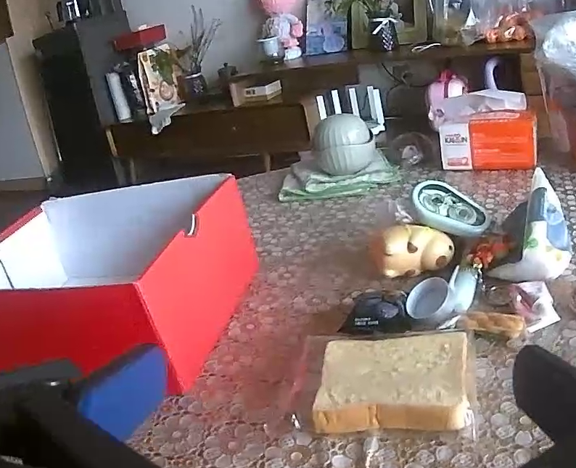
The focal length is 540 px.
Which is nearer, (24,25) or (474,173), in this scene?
(474,173)

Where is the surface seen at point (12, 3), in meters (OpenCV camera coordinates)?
(-1.672, -1.339, 2.714)

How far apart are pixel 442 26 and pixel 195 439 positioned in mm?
1696

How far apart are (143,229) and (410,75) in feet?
5.822

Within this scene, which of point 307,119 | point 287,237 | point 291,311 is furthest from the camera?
point 307,119

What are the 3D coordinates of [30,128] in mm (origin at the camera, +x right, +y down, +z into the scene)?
(-1581, -628, 2989)

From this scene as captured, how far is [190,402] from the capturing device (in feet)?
1.320

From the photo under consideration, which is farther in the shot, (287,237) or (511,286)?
(287,237)

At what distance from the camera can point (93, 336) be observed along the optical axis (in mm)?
400

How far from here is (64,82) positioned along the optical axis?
265.0cm

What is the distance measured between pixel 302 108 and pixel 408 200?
1.658 meters

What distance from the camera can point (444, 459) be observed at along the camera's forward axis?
29.7 centimetres

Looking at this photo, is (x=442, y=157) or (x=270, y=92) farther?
(x=270, y=92)

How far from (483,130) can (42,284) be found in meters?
0.590

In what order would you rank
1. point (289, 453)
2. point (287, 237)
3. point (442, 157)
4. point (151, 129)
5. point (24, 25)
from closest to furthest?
1. point (289, 453)
2. point (287, 237)
3. point (442, 157)
4. point (151, 129)
5. point (24, 25)

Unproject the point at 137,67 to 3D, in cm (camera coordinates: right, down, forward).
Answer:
(-73.4, -78.8, 244.9)

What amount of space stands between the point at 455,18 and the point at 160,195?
1.472 metres

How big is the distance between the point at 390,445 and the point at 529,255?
0.197 m

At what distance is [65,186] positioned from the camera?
3016mm

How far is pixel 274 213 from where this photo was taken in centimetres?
71.3

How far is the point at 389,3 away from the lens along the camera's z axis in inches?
77.06

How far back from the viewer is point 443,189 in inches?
19.93

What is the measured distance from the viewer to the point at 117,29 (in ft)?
8.657
